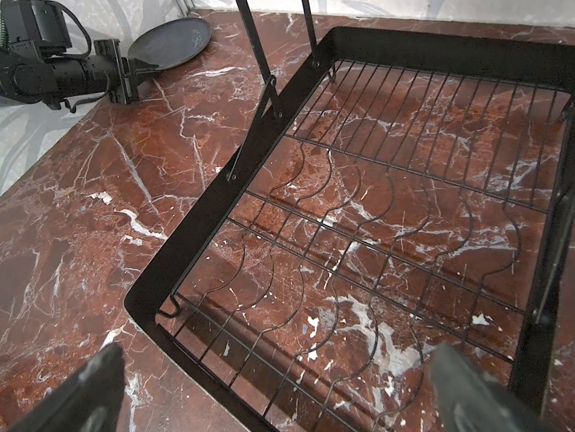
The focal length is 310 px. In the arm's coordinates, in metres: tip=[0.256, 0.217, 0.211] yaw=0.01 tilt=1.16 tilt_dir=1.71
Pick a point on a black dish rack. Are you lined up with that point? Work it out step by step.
Black dish rack: at (208, 208)
Going straight down, the gripper lands at: (347, 414)
Error right in the picture: about -0.117 m
Error up in the picture: about 0.163 m
Picture right, in the arm's axes = (cos(yaw), sin(yaw)) = (cos(0.01), sin(0.01)) = (1.000, 0.010)
Picture up, in the arm's axes = (-sin(yaw), cos(yaw)) = (-0.010, 1.000)
Move = error right * picture right + error up * picture up = -0.117 * (1.000, 0.010) + 0.163 * (-0.010, 1.000) = (-0.119, 0.162) m
Goal = tip + move = (0.256, 0.217) + (-0.119, 0.162) = (0.137, 0.379) m
Length of the move = sqrt((-0.119)^2 + 0.162^2) = 0.201 m
Lined up (within 0.02 m)? 0.201 >= 0.02, so no
